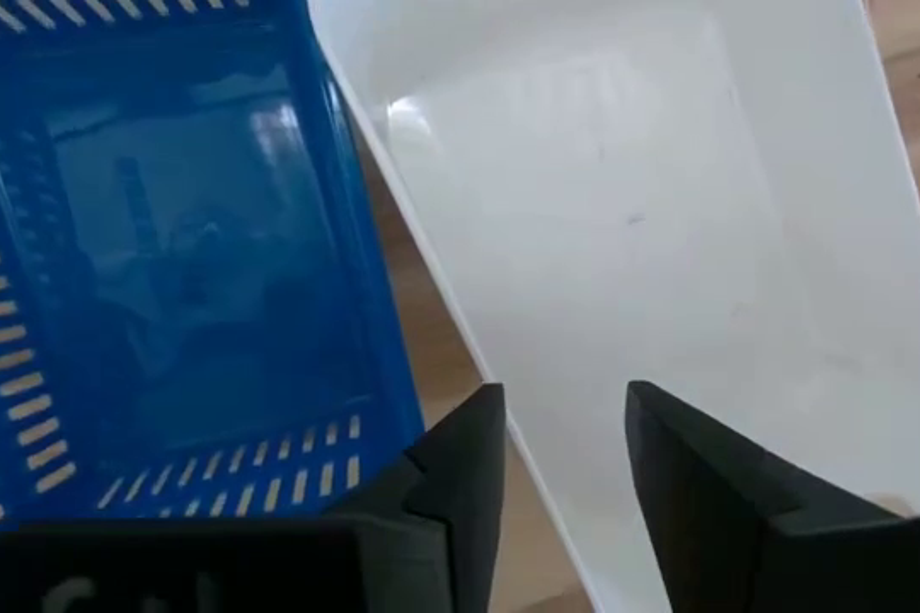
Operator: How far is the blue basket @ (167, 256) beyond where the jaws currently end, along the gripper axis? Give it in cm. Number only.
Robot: 6.6
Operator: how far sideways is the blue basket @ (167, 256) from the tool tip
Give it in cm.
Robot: left by 11.7
